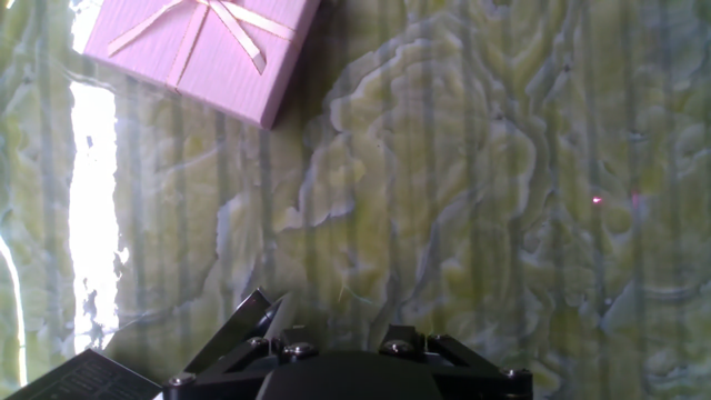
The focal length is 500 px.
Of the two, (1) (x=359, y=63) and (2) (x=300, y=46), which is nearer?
(2) (x=300, y=46)

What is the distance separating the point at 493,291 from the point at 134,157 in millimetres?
366

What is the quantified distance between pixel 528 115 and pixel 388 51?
150mm

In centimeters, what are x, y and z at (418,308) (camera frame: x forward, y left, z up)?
(48.6, -5.8, -10.8)

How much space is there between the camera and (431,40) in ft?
1.606

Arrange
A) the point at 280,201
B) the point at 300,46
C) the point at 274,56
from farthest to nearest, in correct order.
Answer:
the point at 280,201
the point at 300,46
the point at 274,56

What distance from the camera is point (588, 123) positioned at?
1.625 ft

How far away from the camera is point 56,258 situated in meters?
0.471

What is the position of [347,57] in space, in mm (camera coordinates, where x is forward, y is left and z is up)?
(486, 11, 134)

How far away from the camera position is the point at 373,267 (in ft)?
1.589

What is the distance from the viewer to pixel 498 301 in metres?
0.489

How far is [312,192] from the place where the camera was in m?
0.483

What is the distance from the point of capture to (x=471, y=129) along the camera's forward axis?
49.0 centimetres

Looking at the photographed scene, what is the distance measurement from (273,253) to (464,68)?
0.258 metres

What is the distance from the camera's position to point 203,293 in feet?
1.564

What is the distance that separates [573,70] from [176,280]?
43.4 centimetres

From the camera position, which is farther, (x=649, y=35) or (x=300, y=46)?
(x=649, y=35)

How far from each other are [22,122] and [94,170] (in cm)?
8.1

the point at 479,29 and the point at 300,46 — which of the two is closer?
the point at 300,46

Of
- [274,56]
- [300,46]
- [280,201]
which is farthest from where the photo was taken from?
[280,201]

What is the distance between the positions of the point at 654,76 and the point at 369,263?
0.337m

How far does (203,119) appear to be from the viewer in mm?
479

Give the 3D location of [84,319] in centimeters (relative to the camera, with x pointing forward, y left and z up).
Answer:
(47.1, 25.6, -11.5)
